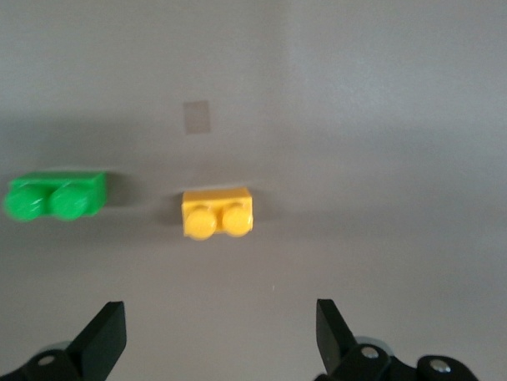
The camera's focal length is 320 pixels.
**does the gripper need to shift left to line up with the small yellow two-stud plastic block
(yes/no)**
Yes.

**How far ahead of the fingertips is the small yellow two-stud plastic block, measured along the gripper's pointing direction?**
12.7 centimetres.

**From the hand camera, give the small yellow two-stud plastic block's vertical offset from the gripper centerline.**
Up: 2.7 centimetres.

